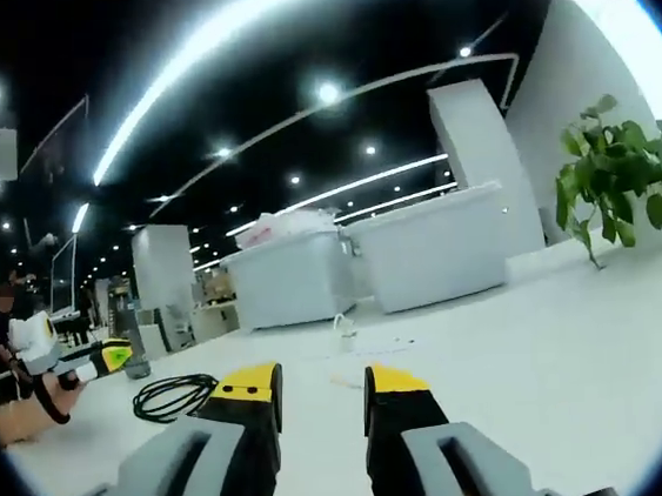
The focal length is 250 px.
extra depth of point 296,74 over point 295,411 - 2.00 metres
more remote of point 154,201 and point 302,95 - point 154,201
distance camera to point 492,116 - 2.11 metres
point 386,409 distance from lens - 0.07 metres
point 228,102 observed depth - 2.38 metres
